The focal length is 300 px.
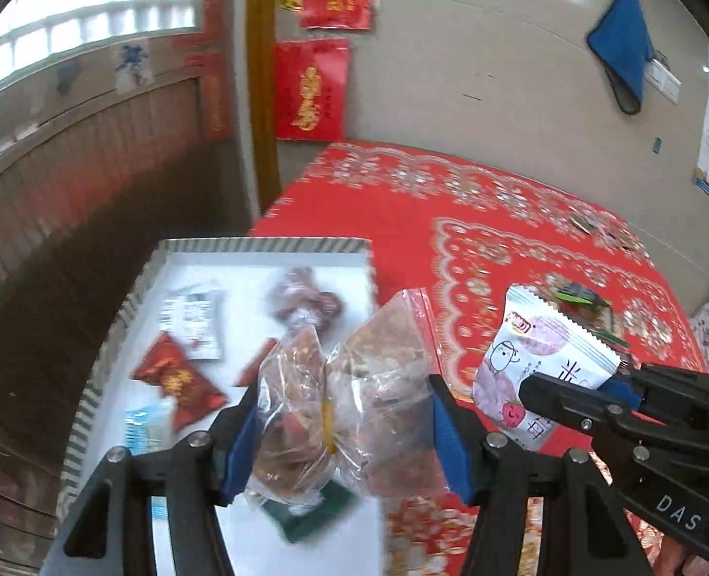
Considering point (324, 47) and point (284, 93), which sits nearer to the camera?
point (324, 47)

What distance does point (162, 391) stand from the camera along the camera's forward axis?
174mm

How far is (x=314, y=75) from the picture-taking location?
21.77 inches

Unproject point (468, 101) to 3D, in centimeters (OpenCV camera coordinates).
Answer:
(25.7, -42.2, 54.3)

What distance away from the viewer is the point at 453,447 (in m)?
0.079

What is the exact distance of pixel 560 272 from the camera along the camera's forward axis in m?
0.356

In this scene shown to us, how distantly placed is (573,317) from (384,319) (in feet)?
1.019

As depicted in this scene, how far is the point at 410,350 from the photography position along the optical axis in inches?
4.18

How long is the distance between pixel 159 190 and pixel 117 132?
142 mm

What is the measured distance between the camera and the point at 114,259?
1.111ft

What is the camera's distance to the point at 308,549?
130mm

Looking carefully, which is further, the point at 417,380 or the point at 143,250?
the point at 143,250

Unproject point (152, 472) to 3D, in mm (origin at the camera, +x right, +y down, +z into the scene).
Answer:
(-57, 51, 57)

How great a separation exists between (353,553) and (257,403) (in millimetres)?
135

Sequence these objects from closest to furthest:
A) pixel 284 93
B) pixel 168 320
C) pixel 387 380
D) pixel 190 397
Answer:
pixel 387 380 < pixel 190 397 < pixel 168 320 < pixel 284 93

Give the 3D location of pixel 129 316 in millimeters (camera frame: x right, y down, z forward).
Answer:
(-204, 24, 215)

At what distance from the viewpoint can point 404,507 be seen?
0.157 meters

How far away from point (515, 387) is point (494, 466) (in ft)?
0.236

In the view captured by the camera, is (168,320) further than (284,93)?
No

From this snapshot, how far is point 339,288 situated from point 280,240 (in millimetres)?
75

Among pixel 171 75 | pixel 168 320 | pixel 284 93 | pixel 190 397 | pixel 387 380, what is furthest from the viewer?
pixel 284 93

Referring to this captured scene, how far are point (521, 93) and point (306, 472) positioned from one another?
2.493 ft

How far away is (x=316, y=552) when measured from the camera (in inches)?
5.08
